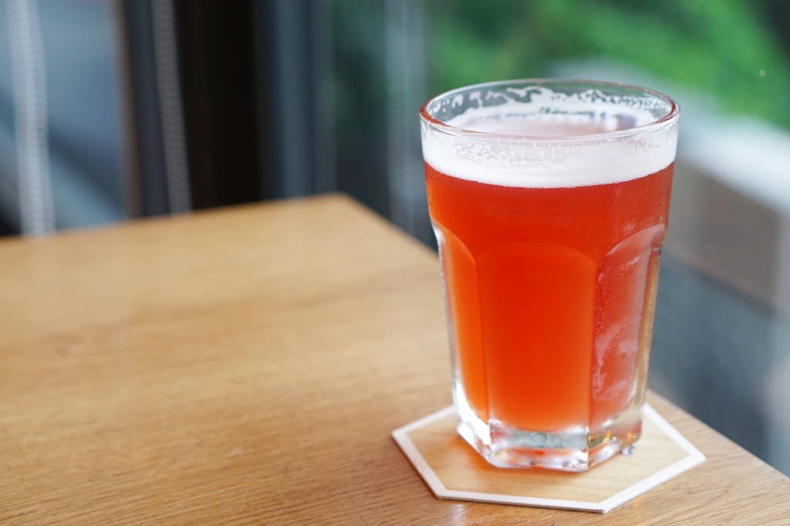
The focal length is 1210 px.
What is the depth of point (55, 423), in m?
0.468
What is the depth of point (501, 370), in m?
0.422
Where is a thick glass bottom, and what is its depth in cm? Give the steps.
Pixel: (546, 444)
Edges: (459, 433), (633, 442)
Size in the image = sqrt((633 - 459)^2 + (442 - 433)^2) = 174 px
True size ≈ 6.2 cm
Distance from the camera = focal length * true size / size in the image = 1210 * 6.2 / 174 = 43.1 cm
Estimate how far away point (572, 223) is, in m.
0.393
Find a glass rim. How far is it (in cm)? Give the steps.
Pixel: (545, 137)
Edges: (420, 113), (678, 113)
Size in the image = 678 - 420 = 258 px
True size ≈ 8.4 cm
Distance from the camera = focal length * true size / size in the image = 1210 * 8.4 / 258 = 39.4 cm
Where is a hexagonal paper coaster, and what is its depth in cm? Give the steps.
Pixel: (539, 484)
Edges: (412, 463), (703, 460)
Size in the image = sqrt((703 - 412)^2 + (463 - 460)^2) = 291 px
True size ≈ 10.2 cm
Distance from the camera = focal length * true size / size in the image = 1210 * 10.2 / 291 = 42.4 cm
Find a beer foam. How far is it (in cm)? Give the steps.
Pixel: (551, 139)
Edges: (423, 141), (675, 136)
Size in the image = sqrt((675 - 423)^2 + (141 - 136)^2) = 252 px
True size ≈ 8.3 cm
Distance from the camera = focal length * true size / size in the image = 1210 * 8.3 / 252 = 39.9 cm
